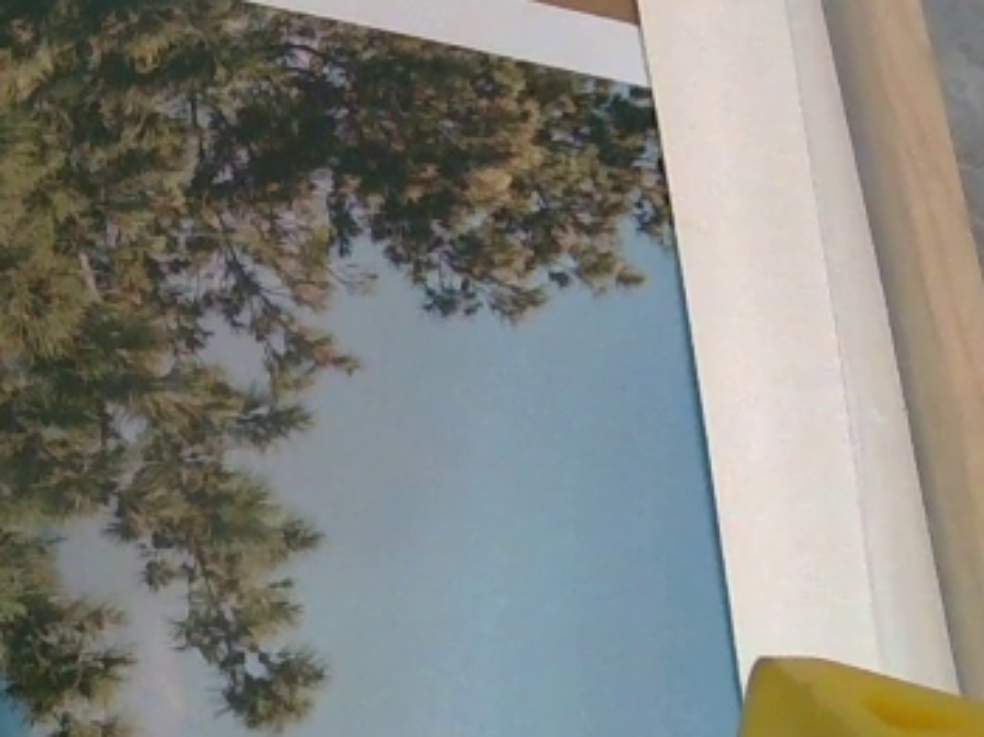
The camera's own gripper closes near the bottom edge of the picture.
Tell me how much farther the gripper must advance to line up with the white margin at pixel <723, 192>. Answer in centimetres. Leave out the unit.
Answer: 16
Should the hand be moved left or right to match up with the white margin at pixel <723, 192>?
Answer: right
